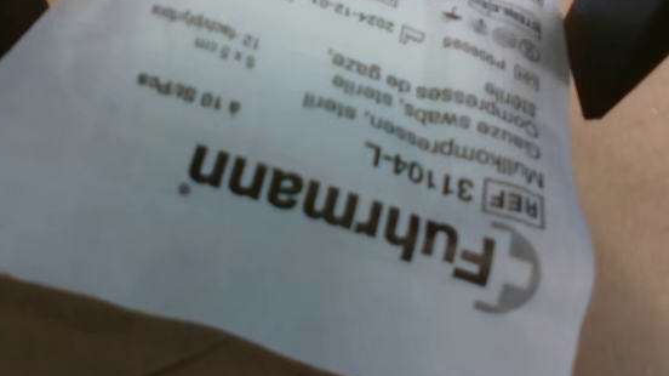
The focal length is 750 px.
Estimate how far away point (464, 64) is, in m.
0.099
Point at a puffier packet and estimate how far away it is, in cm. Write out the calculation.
Location: (276, 129)
Edge pixels: (47, 13), (572, 174)
Size in pixels = √((572 - 47)² + (174 - 13)²) = 549 px
Real size ≈ 6.8 cm
Depth = focal length × real size / size in pixels = 750 × 6.8 / 549 = 9.3 cm
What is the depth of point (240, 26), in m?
0.093
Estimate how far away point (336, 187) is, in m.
0.085
